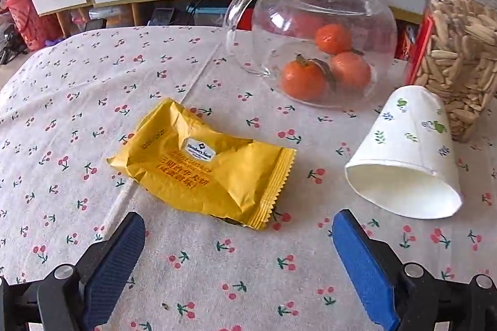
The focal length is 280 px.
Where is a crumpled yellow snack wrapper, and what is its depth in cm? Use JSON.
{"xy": [205, 167], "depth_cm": 19.4}
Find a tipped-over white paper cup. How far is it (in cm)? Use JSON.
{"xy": [407, 156], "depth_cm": 13.6}
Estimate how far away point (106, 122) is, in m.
0.24
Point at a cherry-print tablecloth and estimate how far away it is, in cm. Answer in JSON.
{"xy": [227, 295], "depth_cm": 14.7}
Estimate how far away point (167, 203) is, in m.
0.19
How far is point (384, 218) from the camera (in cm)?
16.7
